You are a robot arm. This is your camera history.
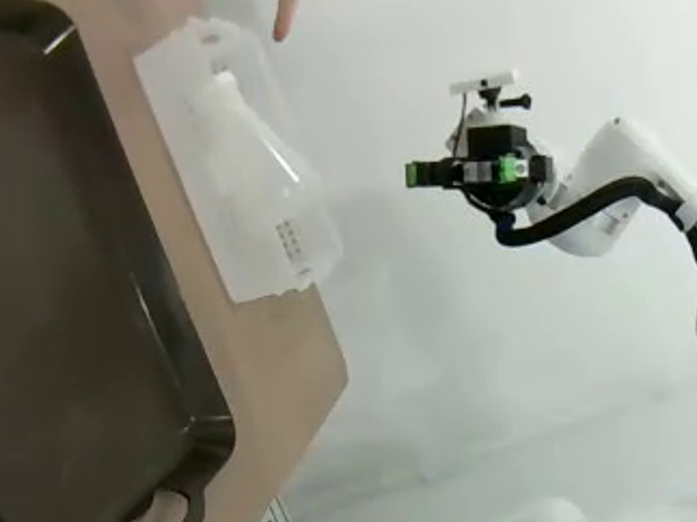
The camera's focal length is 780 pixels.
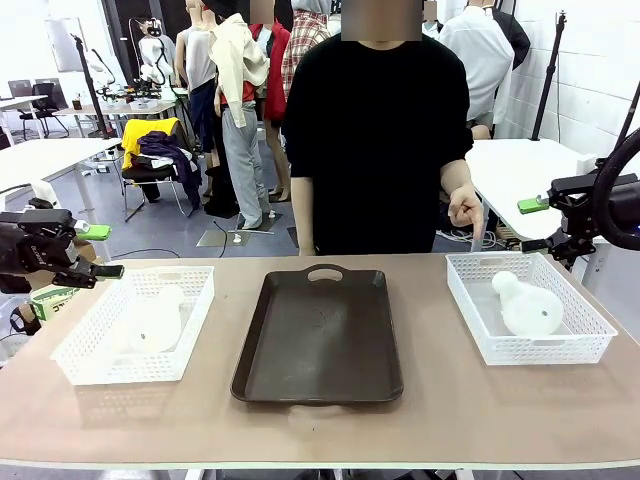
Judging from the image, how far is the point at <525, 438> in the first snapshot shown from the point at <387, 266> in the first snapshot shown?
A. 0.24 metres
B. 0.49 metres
B. 0.49 metres
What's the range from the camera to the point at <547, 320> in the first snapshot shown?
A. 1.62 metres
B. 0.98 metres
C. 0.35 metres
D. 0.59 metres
A. 1.62 metres
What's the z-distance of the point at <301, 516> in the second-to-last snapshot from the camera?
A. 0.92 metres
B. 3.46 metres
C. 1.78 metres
C. 1.78 metres
